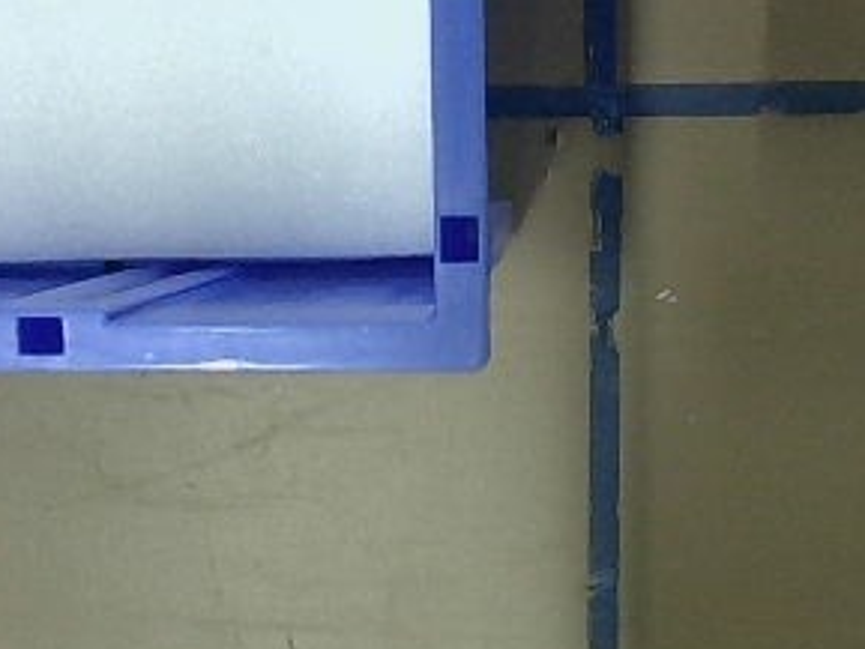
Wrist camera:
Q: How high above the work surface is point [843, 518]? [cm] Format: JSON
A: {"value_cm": 0.0}
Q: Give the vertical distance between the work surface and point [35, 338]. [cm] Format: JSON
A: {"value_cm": 14.1}
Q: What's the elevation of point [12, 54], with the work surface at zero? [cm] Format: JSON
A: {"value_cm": 3.1}
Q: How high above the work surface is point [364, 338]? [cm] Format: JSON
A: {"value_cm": 14.0}
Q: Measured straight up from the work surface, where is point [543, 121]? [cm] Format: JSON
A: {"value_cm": 0.0}
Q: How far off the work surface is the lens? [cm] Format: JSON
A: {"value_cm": 44.6}
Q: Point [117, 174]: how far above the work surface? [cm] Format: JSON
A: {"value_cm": 3.1}
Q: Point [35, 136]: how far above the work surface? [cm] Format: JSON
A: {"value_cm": 3.1}
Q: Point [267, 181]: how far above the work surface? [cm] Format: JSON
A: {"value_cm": 3.1}
